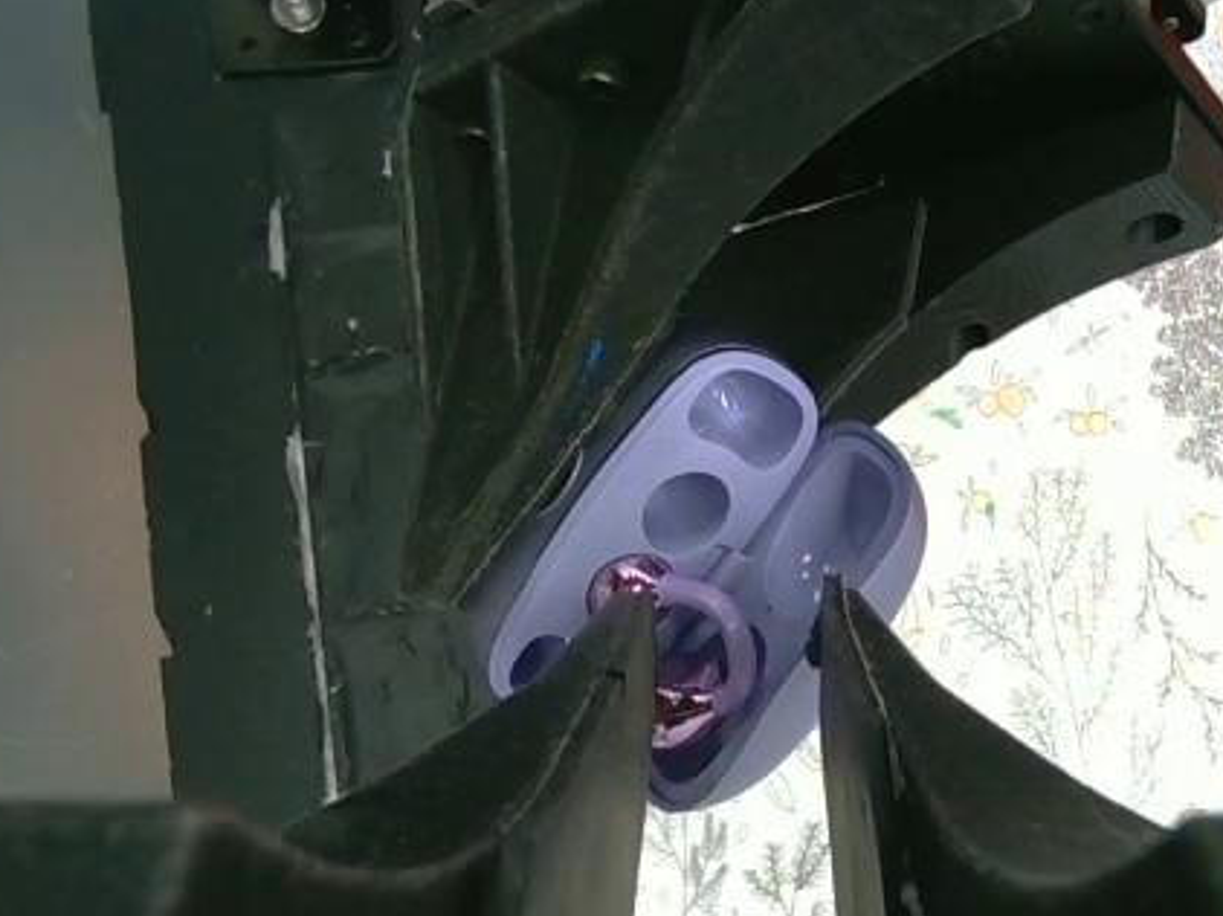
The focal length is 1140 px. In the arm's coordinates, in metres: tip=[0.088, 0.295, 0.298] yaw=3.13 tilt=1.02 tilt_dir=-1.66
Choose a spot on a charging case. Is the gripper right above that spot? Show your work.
Charging case: pixel (723, 479)
Going straight down, the gripper lands at: (656, 624)
Gap right in the picture ≈ -0.001 m
Gap up in the picture ≈ 0.018 m
Picture right, in the arm's axes = (cos(yaw), sin(yaw)) = (cos(3.13), sin(3.13)) = (-1.000, 0.012)
Picture up, in the arm's axes = (-sin(yaw), cos(yaw)) = (-0.012, -1.000)
Move = gap right × picture right + gap up × picture up = -0.001 × (-1.000, 0.012) + 0.018 × (-0.012, -1.000) = (0.001, -0.018) m
Goal = tip + move = (0.088, 0.295) + (0.001, -0.018) = (0.089, 0.277) m
Distance to move = √(0.001² + (-0.018)²) = 0.018 m
Lined up (within 0.02 m)? 0.018 < 0.02, so yes
